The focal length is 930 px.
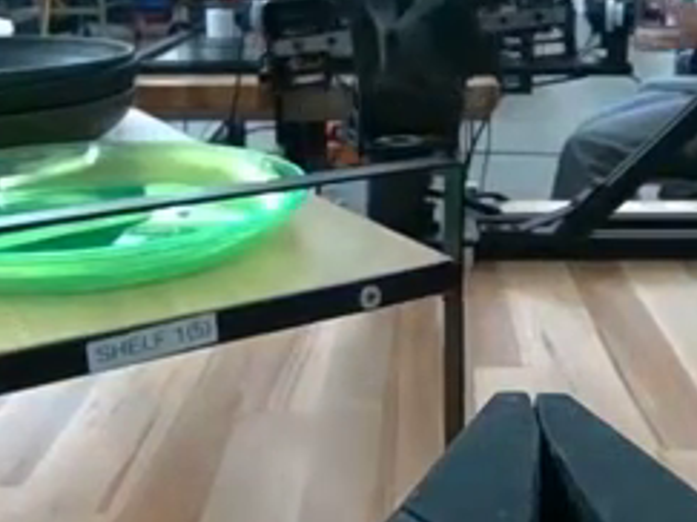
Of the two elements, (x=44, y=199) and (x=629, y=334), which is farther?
(x=629, y=334)

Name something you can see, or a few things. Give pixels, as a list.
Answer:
- green plate (61, 193)

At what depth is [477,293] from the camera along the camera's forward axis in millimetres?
697

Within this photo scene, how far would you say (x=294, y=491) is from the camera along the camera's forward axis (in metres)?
0.455

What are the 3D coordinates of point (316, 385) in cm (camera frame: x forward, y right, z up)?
(56.2, -1.7, -7.5)

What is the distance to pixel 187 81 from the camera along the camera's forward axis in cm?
175.7

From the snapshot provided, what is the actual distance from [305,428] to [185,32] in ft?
5.848

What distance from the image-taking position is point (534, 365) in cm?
57.3

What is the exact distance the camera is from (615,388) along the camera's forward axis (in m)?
0.539

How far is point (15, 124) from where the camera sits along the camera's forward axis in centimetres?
42.0

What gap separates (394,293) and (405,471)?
7.30 inches

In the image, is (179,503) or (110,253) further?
(179,503)

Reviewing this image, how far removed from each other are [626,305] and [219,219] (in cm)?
42.6

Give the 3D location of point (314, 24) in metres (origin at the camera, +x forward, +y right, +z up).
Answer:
(0.569, -0.019, 0.143)

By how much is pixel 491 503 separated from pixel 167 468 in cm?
42.8

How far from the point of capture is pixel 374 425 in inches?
20.18

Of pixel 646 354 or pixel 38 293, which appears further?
pixel 646 354

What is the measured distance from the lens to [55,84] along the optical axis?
431mm
